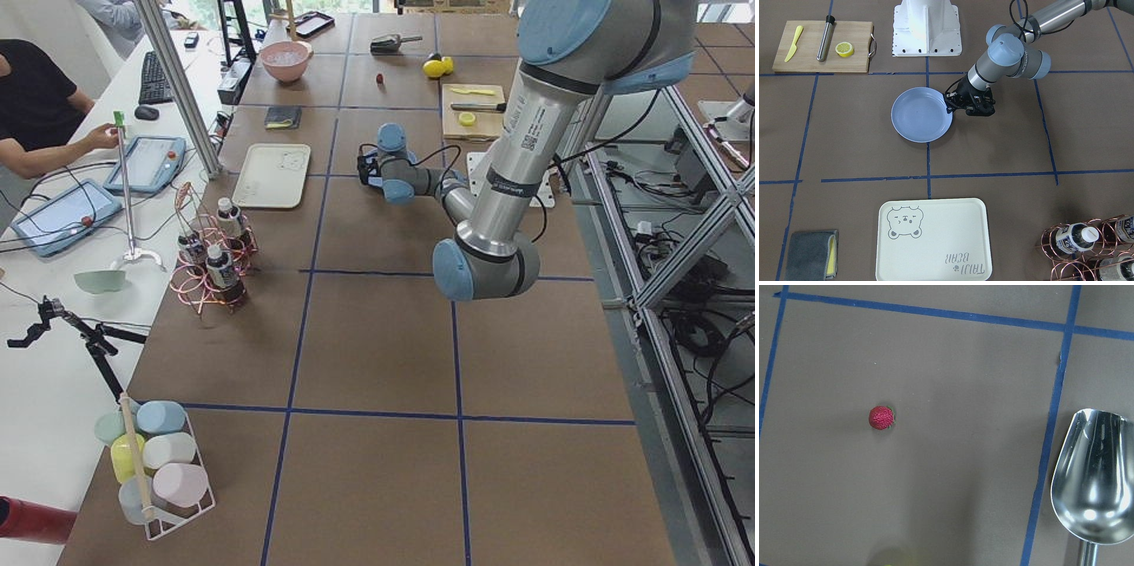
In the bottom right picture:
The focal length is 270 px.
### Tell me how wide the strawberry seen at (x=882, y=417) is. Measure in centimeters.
It measures about 3.2 cm.

